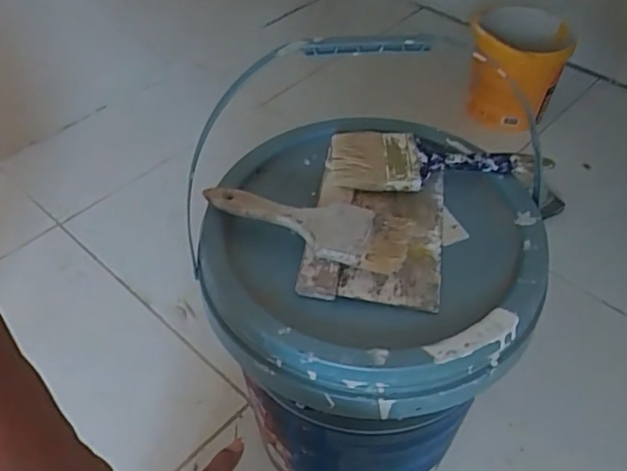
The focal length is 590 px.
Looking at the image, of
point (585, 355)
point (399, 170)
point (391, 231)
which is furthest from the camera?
point (585, 355)

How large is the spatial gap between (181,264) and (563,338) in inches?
26.51

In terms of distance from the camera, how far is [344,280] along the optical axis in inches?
19.28

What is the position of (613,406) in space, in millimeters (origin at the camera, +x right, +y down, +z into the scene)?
(451, 257, 881)

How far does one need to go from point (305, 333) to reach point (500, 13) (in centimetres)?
116.7

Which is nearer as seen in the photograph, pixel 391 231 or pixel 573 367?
pixel 391 231

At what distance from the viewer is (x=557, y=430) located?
812 mm

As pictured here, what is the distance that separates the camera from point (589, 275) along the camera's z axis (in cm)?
165.4

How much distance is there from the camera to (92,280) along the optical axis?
978mm

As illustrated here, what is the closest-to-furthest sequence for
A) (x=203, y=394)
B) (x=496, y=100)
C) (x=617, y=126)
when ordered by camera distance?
(x=203, y=394) → (x=496, y=100) → (x=617, y=126)

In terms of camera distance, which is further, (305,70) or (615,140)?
(615,140)

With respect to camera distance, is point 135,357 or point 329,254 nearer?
point 329,254

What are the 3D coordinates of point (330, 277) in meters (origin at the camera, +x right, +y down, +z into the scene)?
(0.014, 0.034, 0.482)

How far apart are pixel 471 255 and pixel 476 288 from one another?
0.138ft

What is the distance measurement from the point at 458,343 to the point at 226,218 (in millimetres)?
228

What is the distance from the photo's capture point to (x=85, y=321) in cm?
94.1

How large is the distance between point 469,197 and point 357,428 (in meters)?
0.244

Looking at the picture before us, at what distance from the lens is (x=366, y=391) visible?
0.444 meters

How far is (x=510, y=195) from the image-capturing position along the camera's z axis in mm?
562

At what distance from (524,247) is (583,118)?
1064 millimetres

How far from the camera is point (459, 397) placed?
0.464 metres

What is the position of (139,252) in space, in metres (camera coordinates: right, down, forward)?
(-0.334, 0.033, 1.129)

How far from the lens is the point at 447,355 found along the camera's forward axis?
1.431ft
